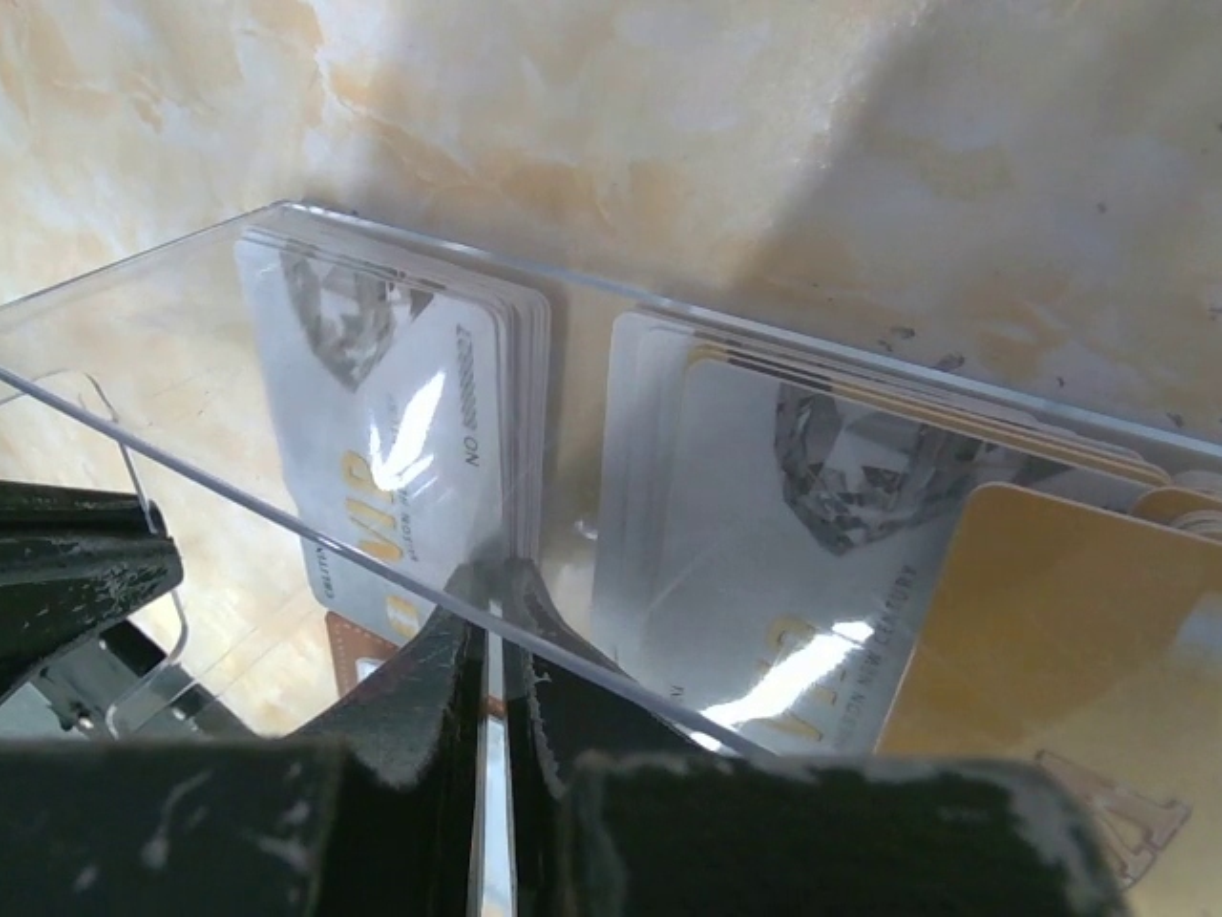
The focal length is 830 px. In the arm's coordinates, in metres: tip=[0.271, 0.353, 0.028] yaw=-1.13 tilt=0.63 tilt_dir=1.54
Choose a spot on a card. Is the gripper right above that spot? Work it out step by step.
Card: at (1123, 654)
Going straight down, the gripper lands at: (534, 540)
Error right in the picture ≈ 0.087 m
Error up in the picture ≈ 0.032 m (as if seen from straight overhead; perspective puts the point's pixel below the landing spot)
Picture right, in the arm's axes = (cos(yaw), sin(yaw)) = (cos(-1.13), sin(-1.13)) = (0.427, -0.904)
Picture up, in the arm's axes = (-sin(yaw), cos(yaw)) = (0.904, 0.427)
Move = error right × picture right + error up × picture up = 0.087 × (0.427, -0.904) + 0.032 × (0.904, 0.427) = (0.066, -0.065) m
Target = tip + move = (0.271, 0.353) + (0.066, -0.065) = (0.337, 0.288) m
Length of the move = √(0.066² + (-0.065)²) = 0.093 m
Lined up (within 0.02 m)? 0.093 ≥ 0.02, so no
